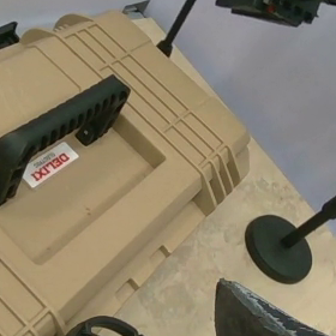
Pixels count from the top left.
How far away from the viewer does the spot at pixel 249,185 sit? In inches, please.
33.5 inches
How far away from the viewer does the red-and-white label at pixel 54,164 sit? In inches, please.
16.4 inches
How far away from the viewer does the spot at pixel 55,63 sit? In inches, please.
18.3 inches
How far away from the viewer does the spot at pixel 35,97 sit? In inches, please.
16.8 inches
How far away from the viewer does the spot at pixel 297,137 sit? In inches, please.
36.2 inches
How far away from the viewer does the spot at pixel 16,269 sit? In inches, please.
12.8 inches
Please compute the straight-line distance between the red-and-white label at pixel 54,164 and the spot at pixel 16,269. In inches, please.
4.6 inches
